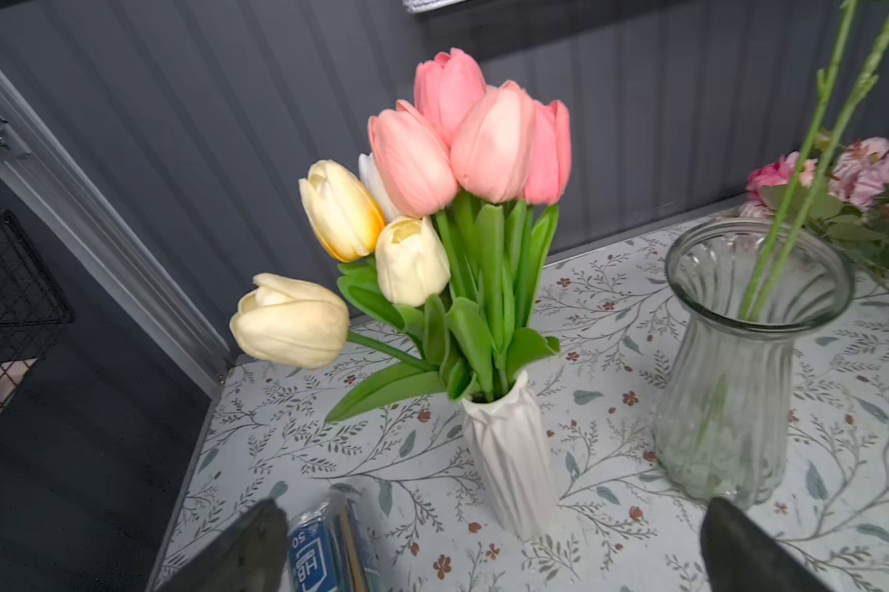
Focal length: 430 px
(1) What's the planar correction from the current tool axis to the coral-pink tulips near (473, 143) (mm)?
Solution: left: 6 mm and up: 56 mm
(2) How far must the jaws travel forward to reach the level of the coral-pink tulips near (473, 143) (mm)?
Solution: 111 mm
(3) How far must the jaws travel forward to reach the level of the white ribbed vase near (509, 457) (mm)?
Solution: 141 mm
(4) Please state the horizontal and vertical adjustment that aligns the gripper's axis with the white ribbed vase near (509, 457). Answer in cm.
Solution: right: 1.3 cm and down: 14.1 cm
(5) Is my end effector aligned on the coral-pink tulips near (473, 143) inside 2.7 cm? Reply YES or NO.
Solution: NO
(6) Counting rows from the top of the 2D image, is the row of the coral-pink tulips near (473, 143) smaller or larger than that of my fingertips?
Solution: smaller
